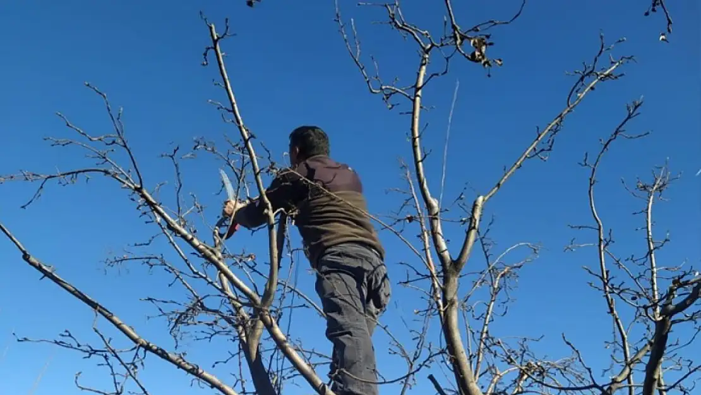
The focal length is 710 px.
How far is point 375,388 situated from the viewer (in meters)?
3.00

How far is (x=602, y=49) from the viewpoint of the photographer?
3039 mm

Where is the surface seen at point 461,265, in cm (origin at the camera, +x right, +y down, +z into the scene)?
(44, 27, 283)

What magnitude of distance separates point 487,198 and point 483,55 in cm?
61

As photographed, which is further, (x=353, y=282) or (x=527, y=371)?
(x=353, y=282)

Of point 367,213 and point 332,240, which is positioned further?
point 332,240

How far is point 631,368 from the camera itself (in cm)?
319

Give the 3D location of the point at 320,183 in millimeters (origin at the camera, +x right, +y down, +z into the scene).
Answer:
(-148, -69, 3521)

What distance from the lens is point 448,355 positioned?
277cm

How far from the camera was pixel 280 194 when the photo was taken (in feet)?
11.2

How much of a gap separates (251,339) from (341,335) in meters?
0.43

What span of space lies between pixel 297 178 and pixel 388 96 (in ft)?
2.01

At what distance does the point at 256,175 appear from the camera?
2.91m

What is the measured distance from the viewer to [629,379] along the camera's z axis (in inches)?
127

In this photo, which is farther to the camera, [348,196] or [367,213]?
[348,196]

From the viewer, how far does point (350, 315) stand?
10.5ft

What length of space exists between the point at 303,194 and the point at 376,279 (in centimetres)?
55

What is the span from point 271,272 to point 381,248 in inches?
34.2

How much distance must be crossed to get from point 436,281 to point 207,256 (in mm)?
942

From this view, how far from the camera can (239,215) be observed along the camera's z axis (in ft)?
11.0

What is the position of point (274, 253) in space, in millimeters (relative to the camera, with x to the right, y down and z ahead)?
(-309, 226, 2896)
